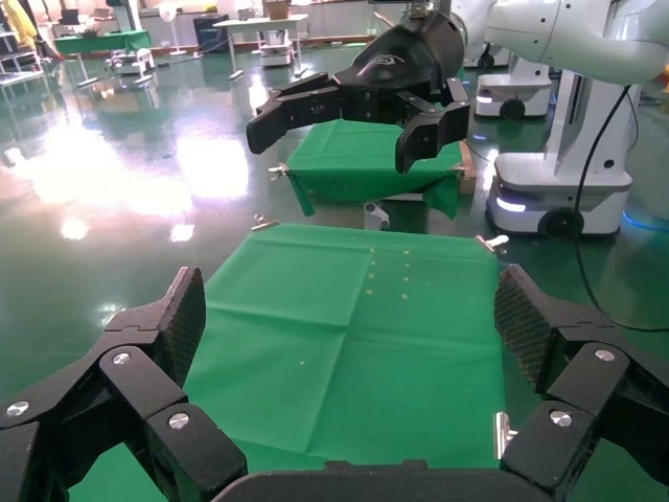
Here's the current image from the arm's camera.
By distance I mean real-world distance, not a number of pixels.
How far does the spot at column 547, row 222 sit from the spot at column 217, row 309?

132.6 cm

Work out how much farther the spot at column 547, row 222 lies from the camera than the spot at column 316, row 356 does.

93.0 cm

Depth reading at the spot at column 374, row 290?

92.2 cm

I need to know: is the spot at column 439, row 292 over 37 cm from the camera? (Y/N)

Y

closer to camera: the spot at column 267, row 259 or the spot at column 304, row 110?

The spot at column 304, row 110

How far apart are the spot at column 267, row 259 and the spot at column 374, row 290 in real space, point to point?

24.7 cm

